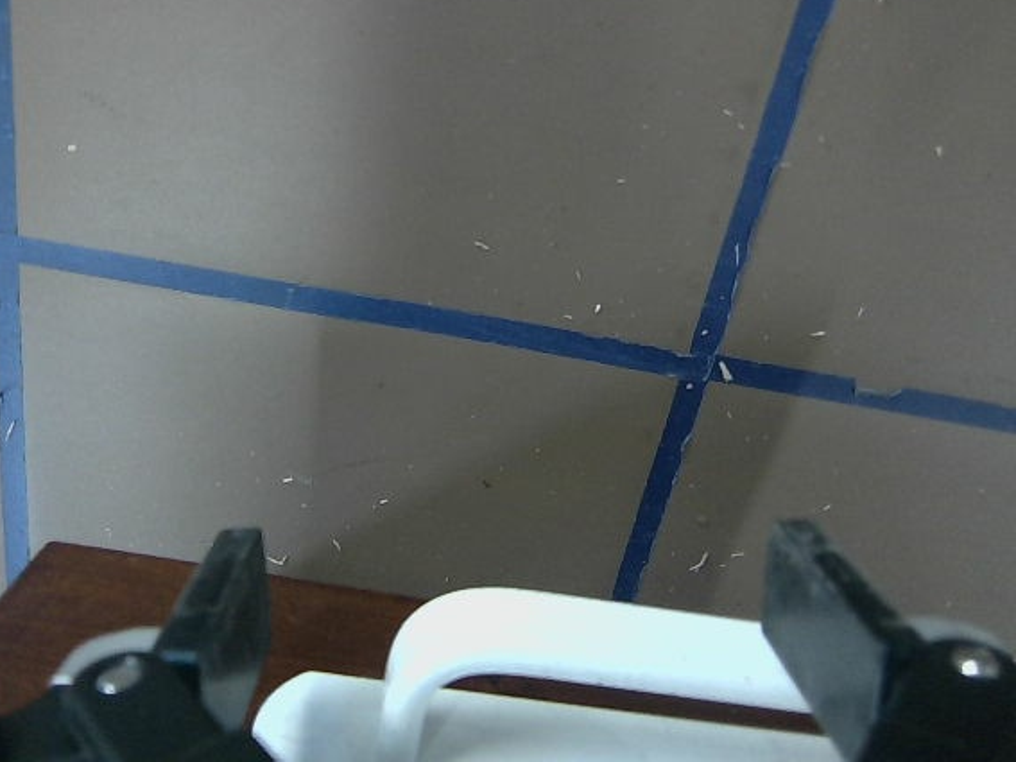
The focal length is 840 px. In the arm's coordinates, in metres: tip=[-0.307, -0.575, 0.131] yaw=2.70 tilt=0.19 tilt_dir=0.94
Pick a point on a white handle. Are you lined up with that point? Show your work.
White handle: pixel (671, 653)
Spot straight below the gripper: (512, 296)
Error right in the image ≈ 0.033 m
Error up in the image ≈ -0.037 m
Image right, in the arm's axes = (cos(yaw), sin(yaw)) = (cos(2.70), sin(2.70)) = (-0.904, 0.427)
Image up, in the arm's axes = (-sin(yaw), cos(yaw)) = (-0.427, -0.904)
Move = error right × image right + error up × image up = 0.033 × (-0.904, 0.427) + (-0.037) × (-0.427, -0.904) = (-0.014, 0.048) m
Goal = tip + move = (-0.307, -0.575) + (-0.014, 0.048) = (-0.321, -0.527) m
Distance to move = √((-0.014)² + 0.048²) = 0.050 m
Lined up (within 0.02 m)? 0.050 ≥ 0.02, so no
